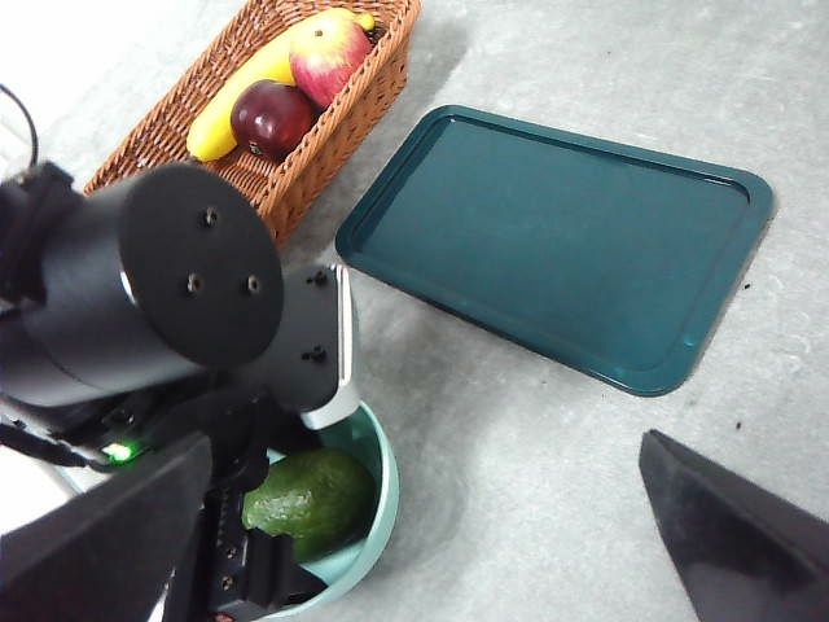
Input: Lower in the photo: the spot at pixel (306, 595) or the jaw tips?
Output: the spot at pixel (306, 595)
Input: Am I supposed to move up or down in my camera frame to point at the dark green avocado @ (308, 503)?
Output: down
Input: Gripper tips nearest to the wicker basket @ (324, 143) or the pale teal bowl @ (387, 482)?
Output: the pale teal bowl
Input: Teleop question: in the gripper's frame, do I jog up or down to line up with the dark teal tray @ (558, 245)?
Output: down
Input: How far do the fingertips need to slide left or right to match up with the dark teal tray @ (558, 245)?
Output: right: 0.089 metres
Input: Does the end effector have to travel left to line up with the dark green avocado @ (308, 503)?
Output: yes
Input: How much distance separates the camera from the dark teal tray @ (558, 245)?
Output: 0.388 metres
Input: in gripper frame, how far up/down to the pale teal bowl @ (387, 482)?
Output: down: 0.107 metres
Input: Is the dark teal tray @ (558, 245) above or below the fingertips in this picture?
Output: above
